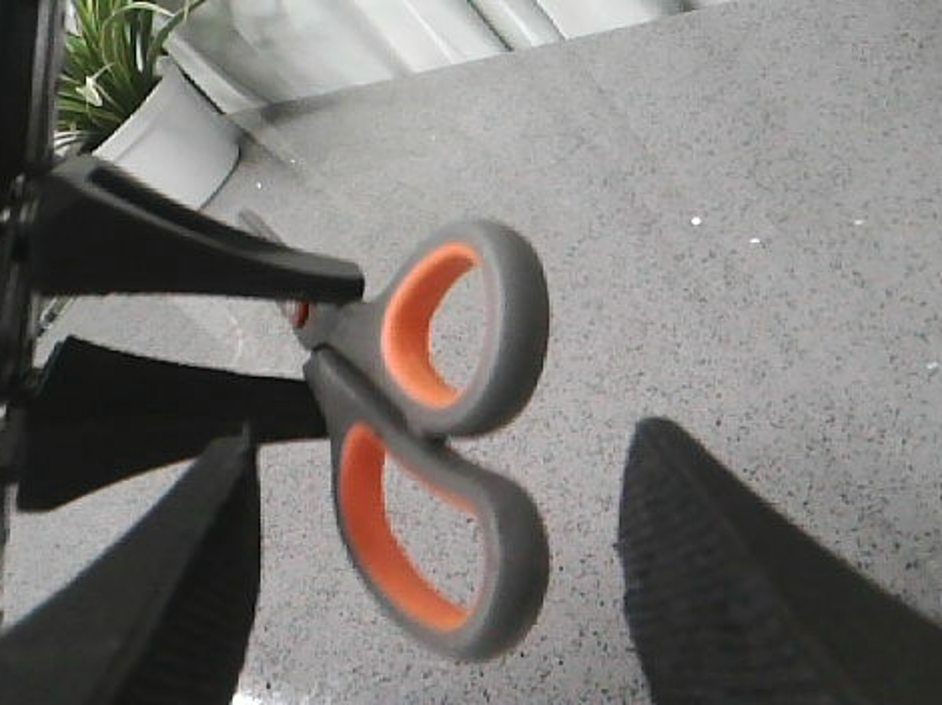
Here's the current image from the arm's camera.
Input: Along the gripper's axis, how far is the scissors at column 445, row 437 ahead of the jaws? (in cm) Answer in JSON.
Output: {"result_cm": 5.9}
